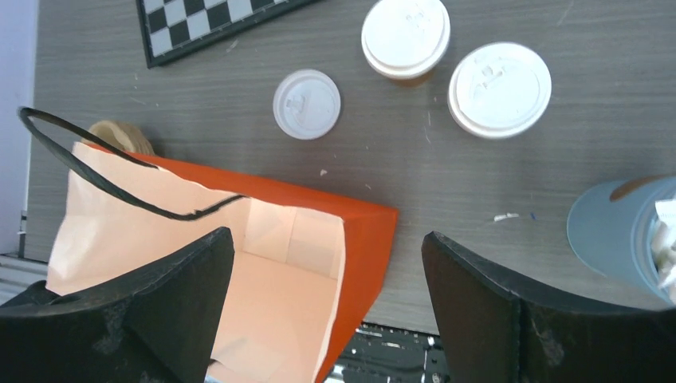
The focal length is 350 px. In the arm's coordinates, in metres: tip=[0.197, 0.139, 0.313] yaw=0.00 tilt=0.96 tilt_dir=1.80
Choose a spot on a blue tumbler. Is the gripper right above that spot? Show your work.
Blue tumbler: at (611, 225)
Where the gripper would land: (406, 222)
Offset right in the image: about 0.182 m
Offset up in the image: about 0.000 m
Image right, in the arm's axes = (cos(yaw), sin(yaw)) = (cos(0.00), sin(0.00)) = (1.000, 0.000)
Image up, in the arm's axes = (-sin(yaw), cos(yaw)) = (0.000, 1.000)
Move = offset right * image right + offset up * image up = 0.182 * (1.000, 0.000) + 0.000 * (0.000, 1.000) = (0.182, 0.000) m
New position = tip + move = (0.197, 0.139) + (0.182, 0.000) = (0.379, 0.139) m
Distance to move = sqrt(0.182^2 + 0.000^2) = 0.182 m
Lined up (within 0.02 m)? 0.182 >= 0.02, so no
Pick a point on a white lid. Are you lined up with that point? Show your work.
White lid: at (501, 80)
Where the gripper would land: (406, 222)
Offset right in the image: about 0.100 m
Offset up in the image: about 0.133 m
Image right, in the arm's axes = (cos(yaw), sin(yaw)) = (cos(0.00), sin(0.00)) = (1.000, 0.000)
Image up, in the arm's axes = (-sin(yaw), cos(yaw)) = (0.000, 1.000)
Move = offset right * image right + offset up * image up = 0.100 * (1.000, 0.000) + 0.133 * (0.000, 1.000) = (0.100, 0.133) m
New position = tip + move = (0.197, 0.139) + (0.100, 0.133) = (0.297, 0.272) m
Distance to move = sqrt(0.100^2 + 0.133^2) = 0.166 m
Lined up (within 0.02 m)? 0.166 >= 0.02, so no
